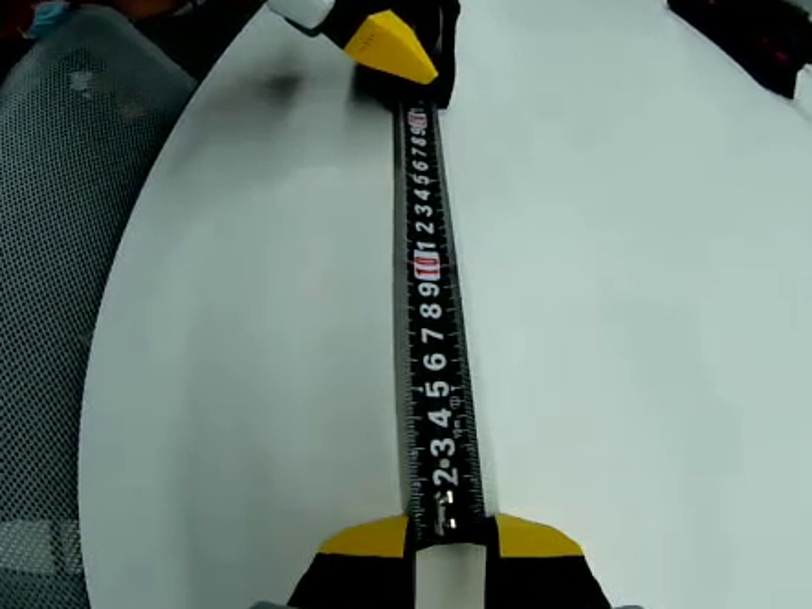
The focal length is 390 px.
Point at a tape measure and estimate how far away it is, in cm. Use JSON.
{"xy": [437, 408], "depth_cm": 12.3}
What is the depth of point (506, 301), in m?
0.158
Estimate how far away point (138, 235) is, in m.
0.175
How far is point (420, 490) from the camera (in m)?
0.110
